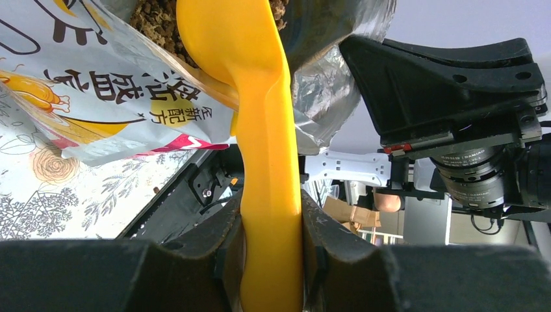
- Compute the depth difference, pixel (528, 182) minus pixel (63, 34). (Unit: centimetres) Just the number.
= 7.1
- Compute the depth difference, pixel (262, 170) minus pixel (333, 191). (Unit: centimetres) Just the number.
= -110.4
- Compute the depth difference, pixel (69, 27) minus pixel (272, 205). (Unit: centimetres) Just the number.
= 4.8
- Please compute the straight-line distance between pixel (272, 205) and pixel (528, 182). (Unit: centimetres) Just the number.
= 23.6
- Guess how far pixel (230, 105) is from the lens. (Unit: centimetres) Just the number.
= 13.9
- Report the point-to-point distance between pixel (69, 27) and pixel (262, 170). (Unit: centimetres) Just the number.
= 13.8
